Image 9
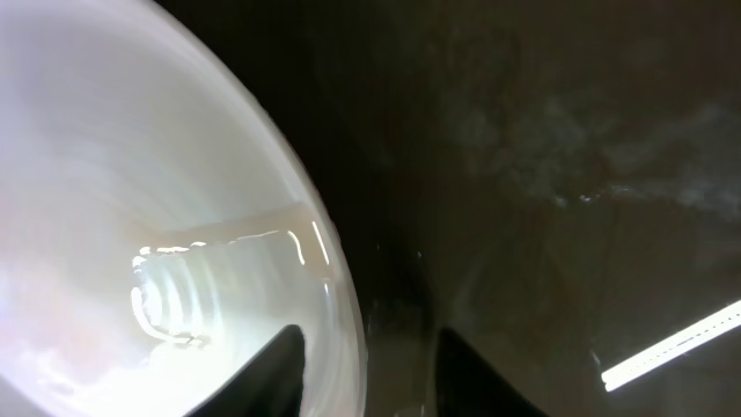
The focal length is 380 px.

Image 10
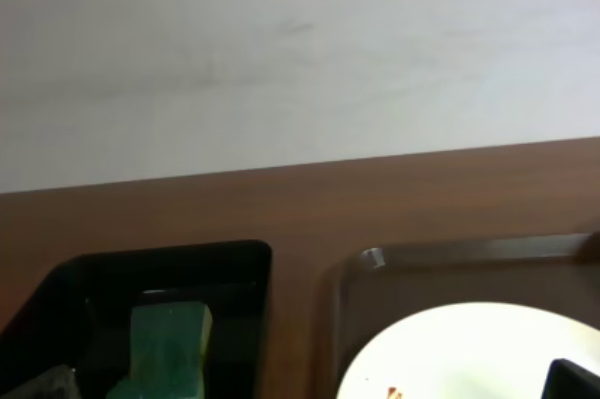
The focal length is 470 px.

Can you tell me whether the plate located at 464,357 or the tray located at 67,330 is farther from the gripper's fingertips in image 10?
The tray
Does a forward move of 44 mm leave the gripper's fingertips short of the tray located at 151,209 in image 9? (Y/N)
N
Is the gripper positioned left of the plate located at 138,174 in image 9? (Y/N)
N
